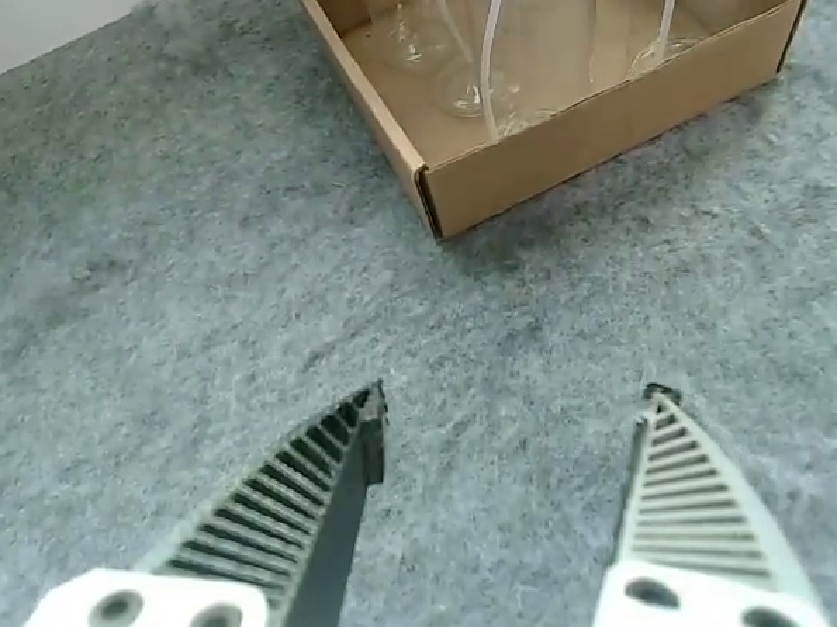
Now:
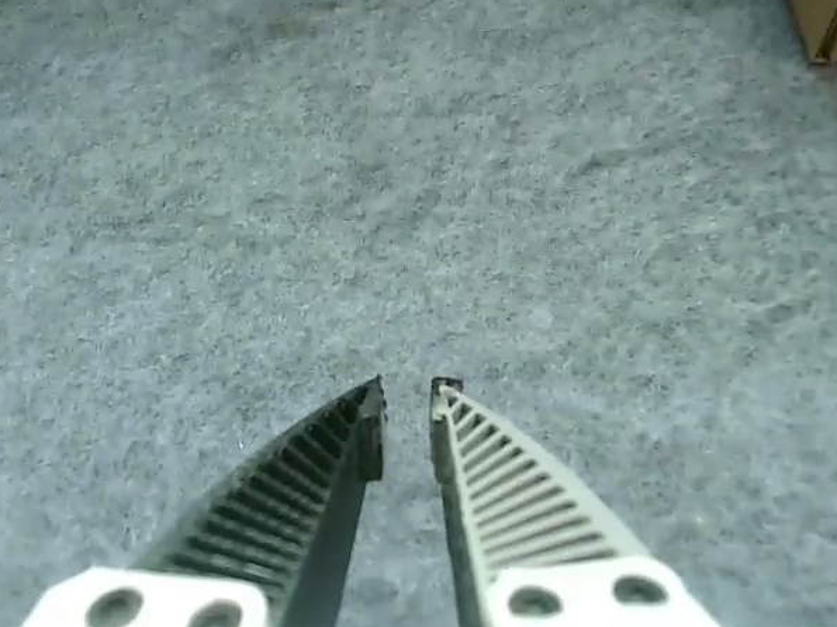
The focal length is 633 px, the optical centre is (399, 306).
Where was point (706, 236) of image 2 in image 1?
[401, 387]
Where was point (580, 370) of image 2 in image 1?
hidden
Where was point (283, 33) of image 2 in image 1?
[59, 321]
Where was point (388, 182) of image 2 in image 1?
[167, 419]
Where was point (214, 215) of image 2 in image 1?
[29, 495]
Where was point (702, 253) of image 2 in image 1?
[401, 401]
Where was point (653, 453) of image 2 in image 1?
[402, 568]
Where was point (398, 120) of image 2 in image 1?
[165, 366]
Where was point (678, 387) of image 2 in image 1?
[408, 509]
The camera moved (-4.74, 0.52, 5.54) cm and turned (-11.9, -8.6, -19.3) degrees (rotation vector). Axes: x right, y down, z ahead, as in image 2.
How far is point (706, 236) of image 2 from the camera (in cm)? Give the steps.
Same point in image 1: (401, 387)
Lens distortion: small
Corrected for the turn = (401, 387) rotated by (11.9, 8.6, 19.3) degrees = (490, 269)
Parallax in x = 490 - 706 = -216 px
Pixels from centre = 490 - 399 = 91 px
Depth = (focal length * move right - pixels from centre * move ahead) / parallax = (633 * (-4.74) - 91 * 5.54) / (-216) = (-3000.42 - 504.14) / (-216) = -3504.56 / (-216) = 16.2 cm
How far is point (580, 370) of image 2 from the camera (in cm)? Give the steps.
Same point in image 1: hidden, so can't triangulate
Estimated depth ~ 15.8 cm
